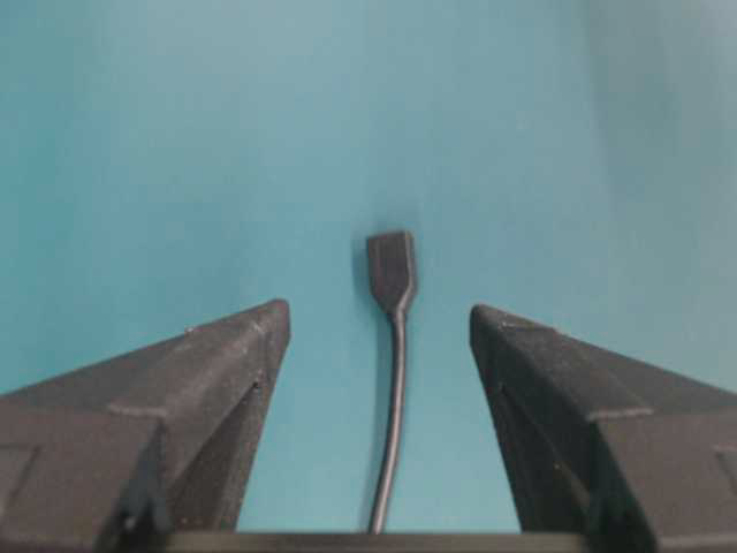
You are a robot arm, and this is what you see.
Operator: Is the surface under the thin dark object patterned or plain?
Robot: Plain, with no bold pattern
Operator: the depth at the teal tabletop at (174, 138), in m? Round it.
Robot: 0.31
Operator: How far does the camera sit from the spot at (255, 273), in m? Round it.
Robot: 0.29
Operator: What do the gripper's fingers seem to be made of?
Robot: They seem to be made of dark plastic.
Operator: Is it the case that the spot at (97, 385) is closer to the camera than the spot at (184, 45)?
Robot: Yes.
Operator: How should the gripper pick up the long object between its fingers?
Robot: Close gently around its wider end
